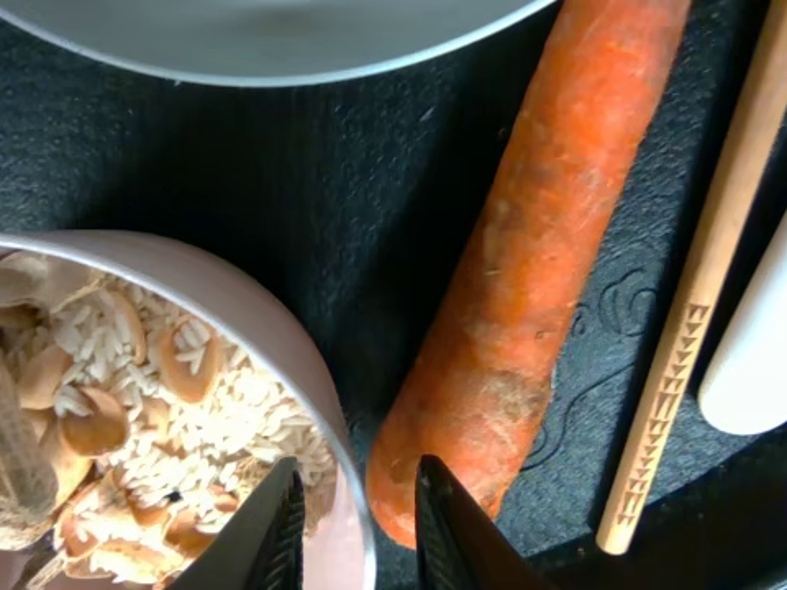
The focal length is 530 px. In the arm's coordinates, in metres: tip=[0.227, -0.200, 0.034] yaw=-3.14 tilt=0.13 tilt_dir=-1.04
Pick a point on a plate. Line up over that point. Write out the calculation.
Plate: pixel (210, 41)
Where the gripper would land: (370, 376)
Gap right in the picture ≈ -0.030 m
Gap up in the picture ≈ 0.075 m
Picture right, in the arm's axes = (cos(yaw), sin(yaw)) = (cos(-3.14), sin(-3.14)) = (-1.000, -0.002)
Picture up, in the arm's axes = (-sin(yaw), cos(yaw)) = (0.002, -1.000)
Move = gap right × picture right + gap up × picture up = -0.030 × (-1.000, -0.002) + 0.075 × (0.002, -1.000) = (0.030, -0.075) m
New position = tip + move = (0.227, -0.200) + (0.030, -0.075) = (0.257, -0.275) m
Length of the move = √(0.030² + (-0.075)²) = 0.081 m
Lined up to begin with (within 0.02 m)? 0.081 ≥ 0.02, so no
